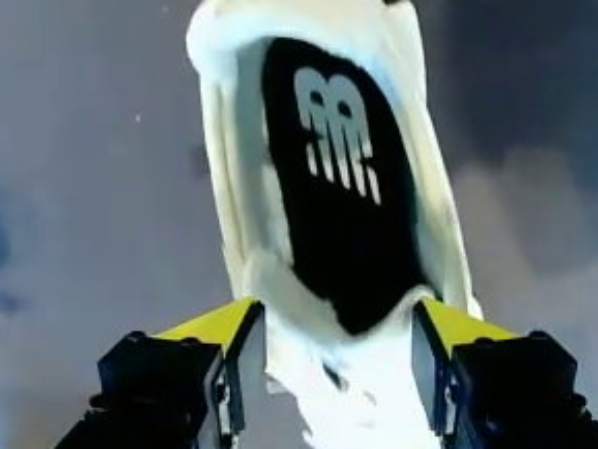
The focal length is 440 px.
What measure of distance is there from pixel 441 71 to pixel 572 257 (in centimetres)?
13.5

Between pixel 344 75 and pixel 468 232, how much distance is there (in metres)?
0.12

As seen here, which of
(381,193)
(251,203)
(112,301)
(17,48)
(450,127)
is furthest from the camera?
(112,301)

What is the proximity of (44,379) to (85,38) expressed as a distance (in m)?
0.30

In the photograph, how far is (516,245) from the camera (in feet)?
0.73

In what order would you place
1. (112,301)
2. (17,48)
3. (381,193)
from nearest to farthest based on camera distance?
1. (381,193)
2. (17,48)
3. (112,301)

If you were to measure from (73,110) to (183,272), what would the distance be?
11.8 cm

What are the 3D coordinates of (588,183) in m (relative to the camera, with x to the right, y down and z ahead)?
(0.159, -0.016, 0.203)

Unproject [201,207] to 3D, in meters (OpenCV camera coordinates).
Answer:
(-0.055, -0.008, 0.242)

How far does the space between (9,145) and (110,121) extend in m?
0.10

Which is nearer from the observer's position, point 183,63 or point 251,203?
point 251,203

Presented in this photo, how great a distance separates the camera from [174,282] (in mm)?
265

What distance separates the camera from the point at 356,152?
174 millimetres

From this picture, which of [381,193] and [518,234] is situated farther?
[518,234]

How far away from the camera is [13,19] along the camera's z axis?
220 mm

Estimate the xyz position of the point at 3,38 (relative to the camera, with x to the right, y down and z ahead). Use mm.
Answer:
(-204, -110, 225)

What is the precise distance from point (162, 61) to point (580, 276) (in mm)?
271

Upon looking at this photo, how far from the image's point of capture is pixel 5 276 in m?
0.30

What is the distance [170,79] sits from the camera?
0.22 meters

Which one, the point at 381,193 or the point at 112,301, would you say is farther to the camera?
the point at 112,301

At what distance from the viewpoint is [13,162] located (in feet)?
0.84

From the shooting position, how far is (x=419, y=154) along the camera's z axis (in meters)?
0.13

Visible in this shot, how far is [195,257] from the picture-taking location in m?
0.26
